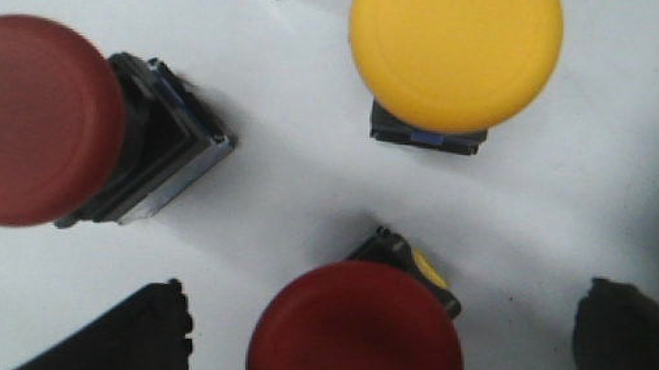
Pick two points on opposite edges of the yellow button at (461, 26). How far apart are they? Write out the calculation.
Actual size ~ 3.7 cm
Edges: (350, 26), (561, 26)
Size in pixels = 561 - 350 = 211 px
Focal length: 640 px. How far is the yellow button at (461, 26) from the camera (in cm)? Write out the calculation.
Depth = focal length * actual size / size in pixels = 640 * 3.7 / 211 = 11.2 cm
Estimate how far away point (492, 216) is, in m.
0.186
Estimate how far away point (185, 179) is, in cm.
17.5
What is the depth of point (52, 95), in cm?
11.3
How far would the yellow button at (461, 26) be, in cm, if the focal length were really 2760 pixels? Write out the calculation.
Depth = focal length * actual size / size in pixels = 2760 * 3.7 / 211 = 48.4 cm
